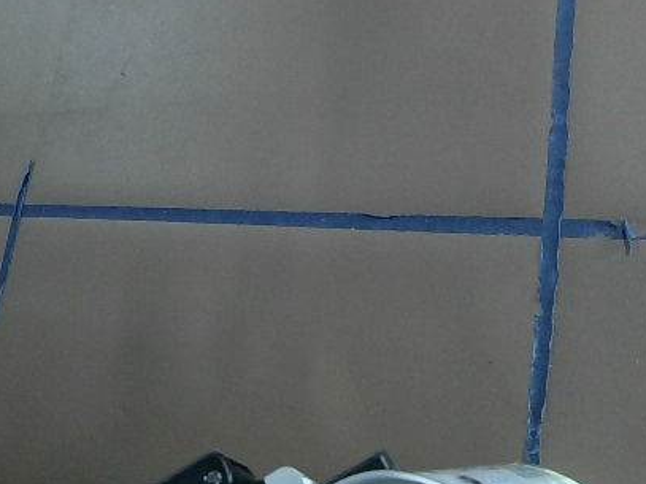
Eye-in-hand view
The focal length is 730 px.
Depth reading at the surface at (x=591, y=113) in centimetres?
Answer:
40.0 centimeters
Say the depth of the surface at (x=457, y=208). (in centimetres)
Answer:
41.8 centimeters
From the camera's point of view, is the surface at (x=234, y=410) or the surface at (x=102, y=78) farther away?
Answer:
The surface at (x=102, y=78)
Work out how far the surface at (x=362, y=61) is from the camera's viewpoint. (in centimetres)
Answer:
46.9 centimeters
Work out how far the surface at (x=178, y=48) is from the camera's viewpoint. (in centimetres)
Answer:
54.0 centimeters
depth of the surface at (x=592, y=254)
(in centimetres)
Answer:
38.1 centimeters
